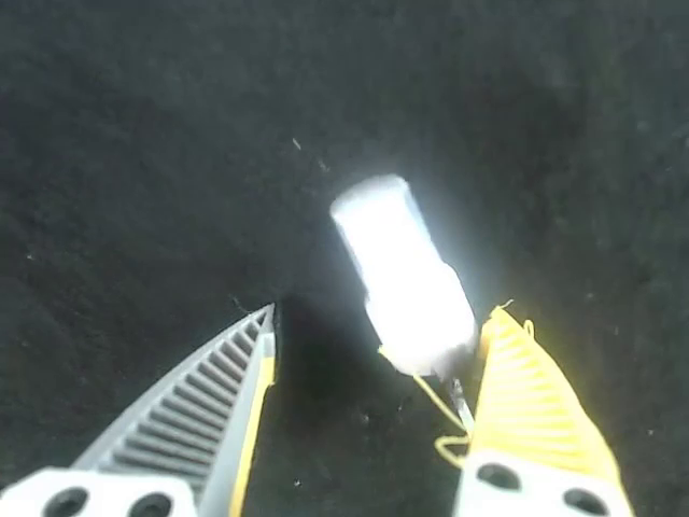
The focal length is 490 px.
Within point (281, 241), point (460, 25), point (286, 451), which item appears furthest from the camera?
point (286, 451)

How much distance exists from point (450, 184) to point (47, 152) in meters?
0.09

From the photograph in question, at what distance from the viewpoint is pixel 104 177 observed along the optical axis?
11.1 centimetres

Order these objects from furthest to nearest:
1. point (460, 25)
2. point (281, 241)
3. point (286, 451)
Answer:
1. point (286, 451)
2. point (281, 241)
3. point (460, 25)

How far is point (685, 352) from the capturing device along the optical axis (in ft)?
0.44

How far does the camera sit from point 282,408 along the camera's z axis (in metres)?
0.14

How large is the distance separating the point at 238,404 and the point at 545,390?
59 millimetres

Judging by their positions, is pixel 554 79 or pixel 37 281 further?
pixel 37 281

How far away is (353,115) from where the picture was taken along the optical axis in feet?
0.34

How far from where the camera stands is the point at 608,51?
0.10 metres

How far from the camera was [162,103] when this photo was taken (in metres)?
0.10

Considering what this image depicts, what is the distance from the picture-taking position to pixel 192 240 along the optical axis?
0.12 m

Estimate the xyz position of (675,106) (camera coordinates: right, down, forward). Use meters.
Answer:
(0.071, -0.030, 0.102)

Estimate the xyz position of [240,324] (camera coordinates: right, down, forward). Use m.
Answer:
(-0.022, 0.018, 0.120)

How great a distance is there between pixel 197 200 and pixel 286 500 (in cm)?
10.7

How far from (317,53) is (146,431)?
3.06 inches

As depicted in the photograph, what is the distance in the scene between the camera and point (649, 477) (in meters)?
0.16

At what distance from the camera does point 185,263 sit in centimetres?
12.1

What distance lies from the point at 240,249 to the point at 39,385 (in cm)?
7.5

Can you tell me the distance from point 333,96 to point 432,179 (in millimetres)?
29

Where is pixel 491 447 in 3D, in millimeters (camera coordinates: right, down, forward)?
(27, 33, 83)

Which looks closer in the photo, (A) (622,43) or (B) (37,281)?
(A) (622,43)

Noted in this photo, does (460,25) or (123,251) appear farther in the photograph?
(123,251)
